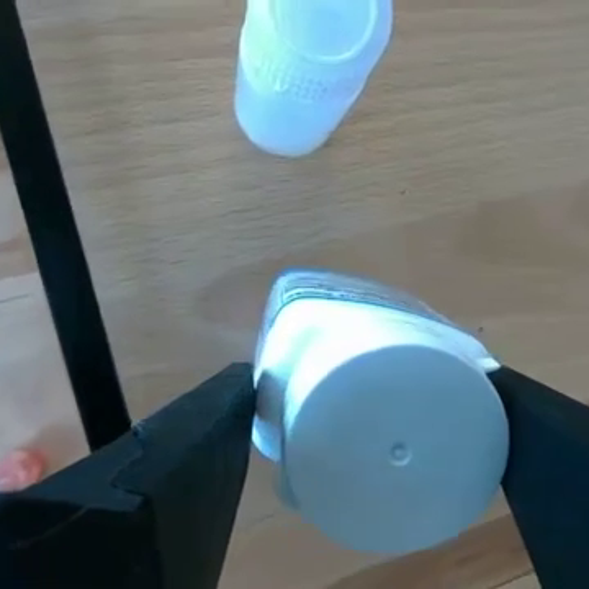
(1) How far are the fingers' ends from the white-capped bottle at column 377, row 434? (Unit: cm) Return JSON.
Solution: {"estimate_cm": 2.9}
